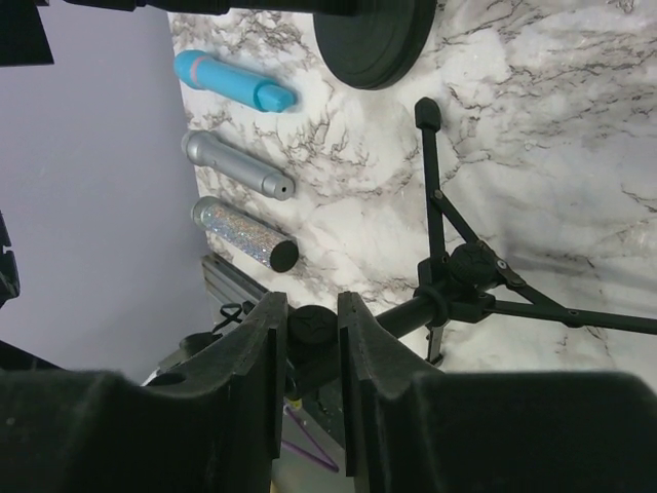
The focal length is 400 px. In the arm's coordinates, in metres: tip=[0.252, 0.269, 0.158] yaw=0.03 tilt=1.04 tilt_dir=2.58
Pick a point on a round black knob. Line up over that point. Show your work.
Round black knob: at (310, 331)
Going straight down, the gripper lands at: (477, 245)
Gap right in the picture ≈ 0.005 m (measured parallel to the ground, though from here the point appears left of the landing spot)
Gap up in the picture ≈ -0.008 m
Picture right, in the arm's axes = (cos(yaw), sin(yaw)) = (cos(0.03), sin(0.03)) = (1.000, 0.030)
Picture up, in the arm's axes = (-sin(yaw), cos(yaw)) = (-0.030, 1.000)
Move = gap right · picture right + gap up · picture up = 0.005 · (1.000, 0.030) + (-0.008) · (-0.030, 1.000) = (0.005, -0.008) m
Goal = tip + move = (0.252, 0.269) + (0.005, -0.008) = (0.257, 0.261) m
Length of the move = √(0.005² + (-0.008)²) = 0.009 m
Lined up to begin with (within 0.02 m)? 0.009 < 0.02, so yes
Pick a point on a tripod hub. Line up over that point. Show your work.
Tripod hub: at (467, 271)
Going straight down, the gripper lands at: (477, 245)
Gap right in the picture ≈ 0.002 m
Gap up in the picture ≈ -0.012 m
Picture right, in the arm's axes = (cos(yaw), sin(yaw)) = (cos(0.03), sin(0.03)) = (1.000, 0.030)
Picture up, in the arm's axes = (-sin(yaw), cos(yaw)) = (-0.030, 1.000)
Move = gap right · picture right + gap up · picture up = 0.002 · (1.000, 0.030) + (-0.012) · (-0.030, 1.000) = (0.002, -0.012) m
Goal = tip + move = (0.252, 0.269) + (0.002, -0.012) = (0.254, 0.257) m
Length of the move = √(0.002² + (-0.012)²) = 0.012 m
Lined up to begin with (within 0.02 m)? 0.012 < 0.02, so yes
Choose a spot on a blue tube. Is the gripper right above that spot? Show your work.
Blue tube: at (231, 81)
Going straight down, the gripper lands at: (477, 245)
Gap right in the picture ≈ -0.314 m
Gap up in the picture ≈ 0.083 m
Picture right, in the arm's axes = (cos(yaw), sin(yaw)) = (cos(0.03), sin(0.03)) = (1.000, 0.030)
Picture up, in the arm's axes = (-sin(yaw), cos(yaw)) = (-0.030, 1.000)
Move = gap right · picture right + gap up · picture up = -0.314 · (1.000, 0.030) + 0.083 · (-0.030, 1.000) = (-0.316, 0.074) m
Goal = tip + move = (0.252, 0.269) + (-0.316, 0.074) = (-0.064, 0.343) m
Length of the move = √((-0.316)² + 0.074²) = 0.325 m
Lined up (within 0.02 m)? 0.325 ≥ 0.02, so no
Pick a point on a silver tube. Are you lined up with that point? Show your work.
Silver tube: at (237, 165)
Going straight down, the gripper lands at: (477, 245)
Gap right in the picture ≈ -0.327 m
Gap up in the picture ≈ -0.005 m (measured parallel to the ground, though from here the point appears above the landing spot)
Picture right, in the arm's axes = (cos(yaw), sin(yaw)) = (cos(0.03), sin(0.03)) = (1.000, 0.030)
Picture up, in the arm's axes = (-sin(yaw), cos(yaw)) = (-0.030, 1.000)
Move = gap right · picture right + gap up · picture up = -0.327 · (1.000, 0.030) + (-0.005) · (-0.030, 1.000) = (-0.327, -0.015) m
Goal = tip + move = (0.252, 0.269) + (-0.327, -0.015) = (-0.075, 0.254) m
Length of the move = √((-0.327)² + (-0.015)²) = 0.327 m
Lined up (within 0.02 m)? 0.327 ≥ 0.02, so no
